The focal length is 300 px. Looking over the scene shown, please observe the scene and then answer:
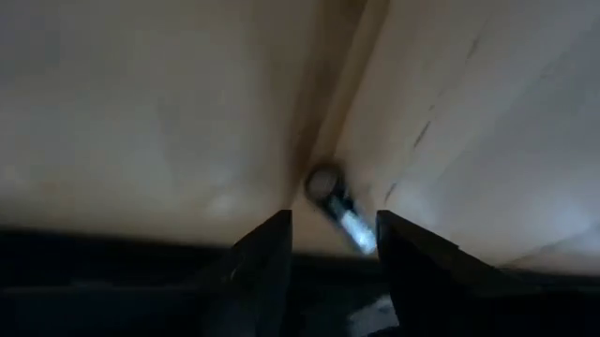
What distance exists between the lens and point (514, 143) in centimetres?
8.9

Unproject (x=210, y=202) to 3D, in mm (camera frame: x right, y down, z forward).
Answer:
(-36, 13, 118)

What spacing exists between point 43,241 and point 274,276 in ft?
0.450

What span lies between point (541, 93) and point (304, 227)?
3.77 inches

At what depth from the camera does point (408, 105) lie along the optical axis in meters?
0.078

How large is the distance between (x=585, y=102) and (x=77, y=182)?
156 millimetres

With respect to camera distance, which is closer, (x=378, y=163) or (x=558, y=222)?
(x=378, y=163)

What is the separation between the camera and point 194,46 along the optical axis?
0.212 feet

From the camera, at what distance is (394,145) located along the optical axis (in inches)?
3.56

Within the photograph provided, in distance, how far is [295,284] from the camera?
16.0 centimetres

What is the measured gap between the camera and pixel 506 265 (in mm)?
173

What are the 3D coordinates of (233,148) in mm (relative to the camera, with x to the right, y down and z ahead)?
(-21, -7, 92)

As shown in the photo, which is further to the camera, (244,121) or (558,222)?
(558,222)

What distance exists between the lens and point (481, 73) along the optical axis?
0.069 meters

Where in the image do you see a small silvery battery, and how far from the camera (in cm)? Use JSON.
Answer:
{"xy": [339, 203], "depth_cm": 11.5}

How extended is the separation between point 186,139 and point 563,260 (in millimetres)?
202

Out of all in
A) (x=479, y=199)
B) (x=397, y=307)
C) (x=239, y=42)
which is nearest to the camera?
(x=239, y=42)

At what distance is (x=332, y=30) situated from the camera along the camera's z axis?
6.2 centimetres
